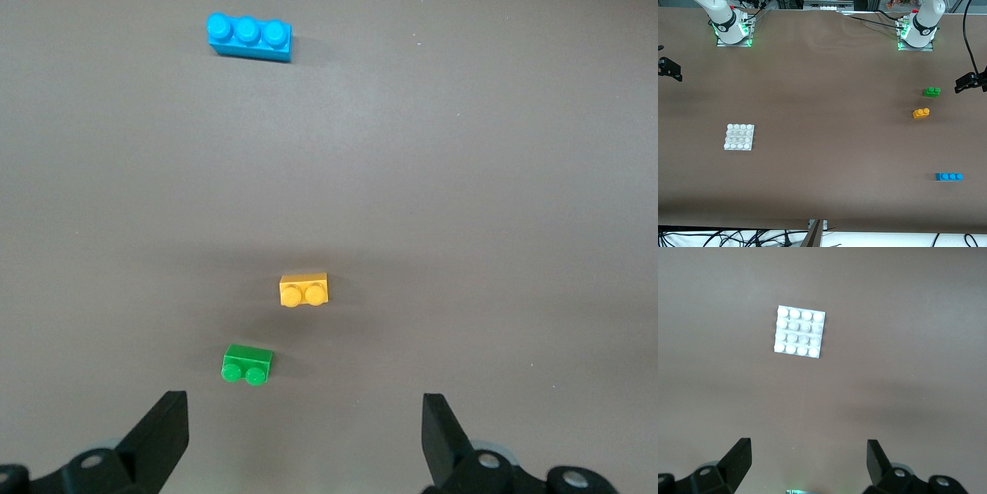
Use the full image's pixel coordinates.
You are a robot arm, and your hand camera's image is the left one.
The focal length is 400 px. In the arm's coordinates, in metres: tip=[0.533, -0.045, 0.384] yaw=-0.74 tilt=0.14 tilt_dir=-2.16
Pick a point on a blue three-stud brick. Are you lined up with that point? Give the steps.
Blue three-stud brick: pixel (249, 35)
Going straight down, the gripper lands at: (318, 232)
Gap right in the picture ≈ -0.070 m
Gap up in the picture ≈ 0.235 m
Picture right, in the arm's axes = (cos(yaw), sin(yaw)) = (cos(-0.74), sin(-0.74)) = (0.738, -0.674)
Picture up, in the arm's axes = (-sin(yaw), cos(yaw)) = (0.674, 0.738)
Move = gap right × picture right + gap up × picture up = -0.070 × (0.738, -0.674) + 0.235 × (0.674, 0.738) = (0.107, 0.221) m
Goal = tip + move = (0.533, -0.045) + (0.107, 0.221) = (0.640, 0.176) m
Length of the move = √(0.107² + 0.221²) = 0.246 m
Lined up (within 0.02 m)? 0.246 ≥ 0.02, so no
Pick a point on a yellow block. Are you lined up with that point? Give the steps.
Yellow block: pixel (306, 291)
Going straight down, the gripper lands at: (318, 232)
Gap right in the picture ≈ -0.017 m
Gap up in the picture ≈ -0.066 m
Picture right, in the arm's axes = (cos(yaw), sin(yaw)) = (cos(-0.74), sin(-0.74)) = (0.738, -0.674)
Picture up, in the arm's axes = (-sin(yaw), cos(yaw)) = (0.674, 0.738)
Move = gap right × picture right + gap up × picture up = -0.017 × (0.738, -0.674) + (-0.066) × (0.674, 0.738) = (-0.057, -0.037) m
Goal = tip + move = (0.533, -0.045) + (-0.057, -0.037) = (0.476, -0.082) m
Length of the move = √((-0.057)² + (-0.037)²) = 0.068 m
Lined up (within 0.02 m)? 0.068 ≥ 0.02, so no
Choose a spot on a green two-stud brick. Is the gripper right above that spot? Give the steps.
Green two-stud brick: pixel (248, 364)
Going straight down, the gripper lands at: (318, 232)
Gap right in the picture ≈ -0.098 m
Gap up in the picture ≈ -0.168 m
Picture right, in the arm's axes = (cos(yaw), sin(yaw)) = (cos(-0.74), sin(-0.74)) = (0.738, -0.674)
Picture up, in the arm's axes = (-sin(yaw), cos(yaw)) = (0.674, 0.738)
Move = gap right × picture right + gap up × picture up = -0.098 × (0.738, -0.674) + (-0.168) × (0.674, 0.738) = (-0.186, -0.058) m
Goal = tip + move = (0.533, -0.045) + (-0.186, -0.058) = (0.347, -0.103) m
Length of the move = √((-0.186)² + (-0.058)²) = 0.195 m
Lined up (within 0.02 m)? 0.195 ≥ 0.02, so no
